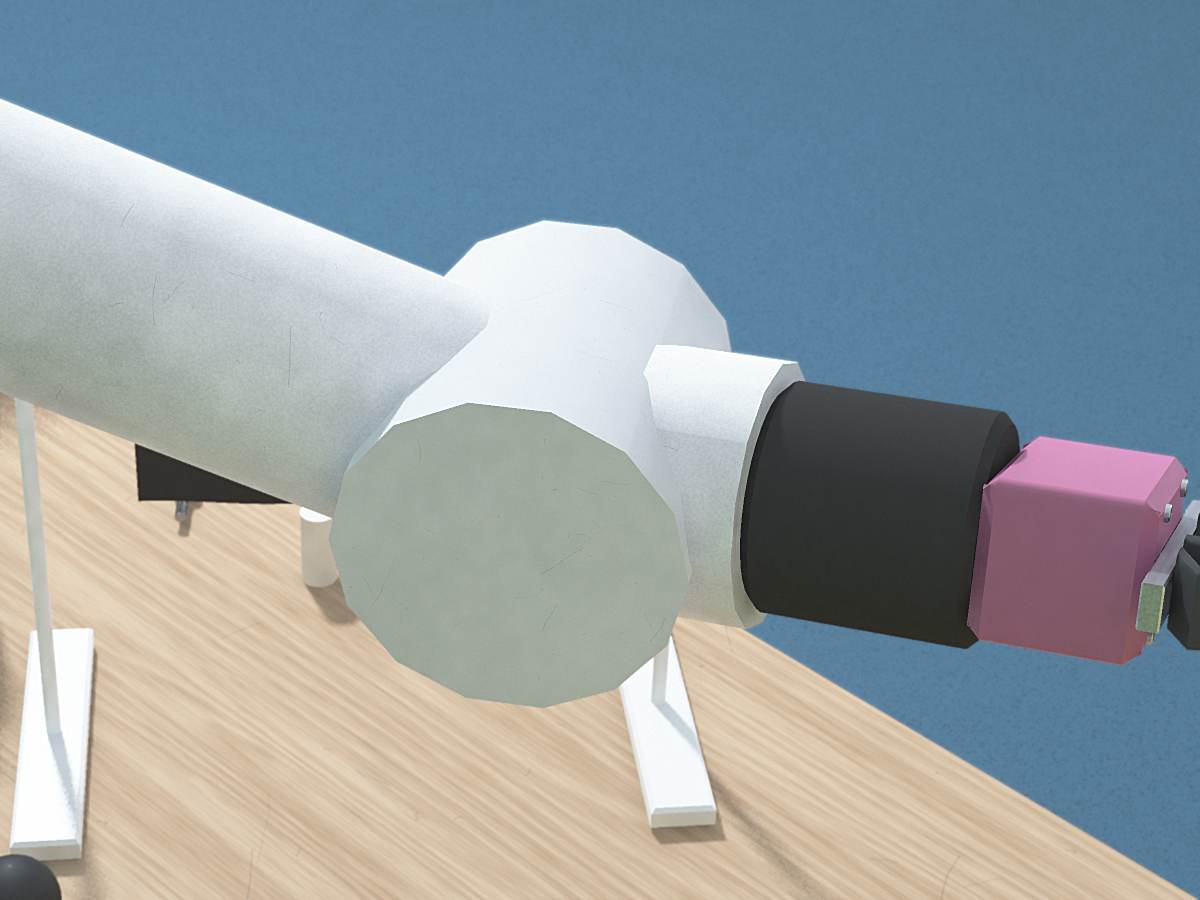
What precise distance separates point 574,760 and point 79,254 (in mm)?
564

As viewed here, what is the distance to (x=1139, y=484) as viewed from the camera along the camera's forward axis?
2.221 feet

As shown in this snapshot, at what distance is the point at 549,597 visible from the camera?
70.6 cm

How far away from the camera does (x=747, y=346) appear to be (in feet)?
9.160

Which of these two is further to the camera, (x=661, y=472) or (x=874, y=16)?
(x=874, y=16)

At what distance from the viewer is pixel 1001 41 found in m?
3.549

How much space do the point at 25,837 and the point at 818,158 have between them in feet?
7.275

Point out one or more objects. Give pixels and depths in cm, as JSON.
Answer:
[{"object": "cylinder", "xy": [316, 549], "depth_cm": 129.6}]

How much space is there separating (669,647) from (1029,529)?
54.5cm

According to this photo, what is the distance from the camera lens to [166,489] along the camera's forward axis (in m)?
1.114

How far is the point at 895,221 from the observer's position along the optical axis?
3064 millimetres

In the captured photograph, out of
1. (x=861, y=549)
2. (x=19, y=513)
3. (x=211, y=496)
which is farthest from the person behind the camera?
(x=19, y=513)

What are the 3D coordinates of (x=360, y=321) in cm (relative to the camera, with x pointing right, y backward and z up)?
(-6.6, -70.3, 3.6)

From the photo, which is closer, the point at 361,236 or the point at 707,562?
the point at 707,562

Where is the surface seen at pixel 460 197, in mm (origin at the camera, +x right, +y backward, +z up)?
(-168, -3069, 305)

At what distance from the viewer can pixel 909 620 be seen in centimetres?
69.3

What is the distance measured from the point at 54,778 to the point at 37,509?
0.129 meters

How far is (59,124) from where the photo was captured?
0.714 metres
